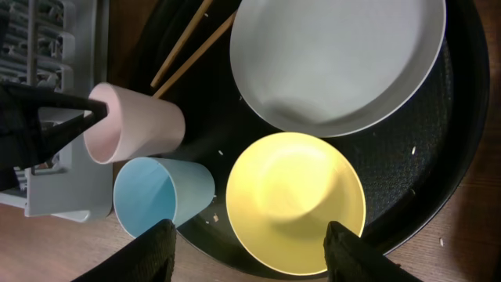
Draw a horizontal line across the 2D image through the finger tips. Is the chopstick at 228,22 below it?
No.
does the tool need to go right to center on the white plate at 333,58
yes
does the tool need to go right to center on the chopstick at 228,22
no
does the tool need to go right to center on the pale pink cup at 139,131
no
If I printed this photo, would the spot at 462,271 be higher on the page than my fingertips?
No.
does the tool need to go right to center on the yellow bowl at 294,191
yes
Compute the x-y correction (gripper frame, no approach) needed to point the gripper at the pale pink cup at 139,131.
The gripper should go 10.5 centimeters left and 2.2 centimeters down.
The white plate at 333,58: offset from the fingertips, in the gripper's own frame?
Using the gripper's own axes, the move from the fingertips to the white plate at 333,58 is 8.1 centimeters right, 4.1 centimeters up and 18.7 centimeters forward.
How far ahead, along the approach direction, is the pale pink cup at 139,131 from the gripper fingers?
Roughly 15.1 centimeters.
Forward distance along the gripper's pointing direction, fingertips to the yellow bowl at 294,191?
I'd say 14.1 centimeters.
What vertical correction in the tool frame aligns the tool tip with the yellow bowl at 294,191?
The gripper's vertical error to the yellow bowl at 294,191, expressed in its own frame, is 8.3 centimeters down.
